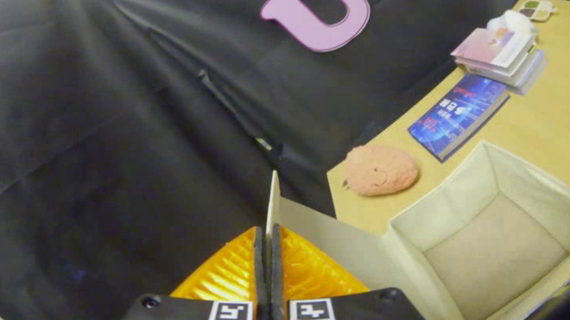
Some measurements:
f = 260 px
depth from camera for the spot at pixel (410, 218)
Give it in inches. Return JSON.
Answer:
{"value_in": 14.2}
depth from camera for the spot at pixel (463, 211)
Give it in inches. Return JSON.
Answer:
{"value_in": 14.3}
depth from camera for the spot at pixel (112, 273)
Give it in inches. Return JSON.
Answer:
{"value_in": 15.7}
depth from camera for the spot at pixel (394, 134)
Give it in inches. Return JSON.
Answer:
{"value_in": 29.9}
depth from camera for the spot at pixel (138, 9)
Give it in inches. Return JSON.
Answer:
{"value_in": 27.7}
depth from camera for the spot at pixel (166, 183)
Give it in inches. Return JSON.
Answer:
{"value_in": 23.2}
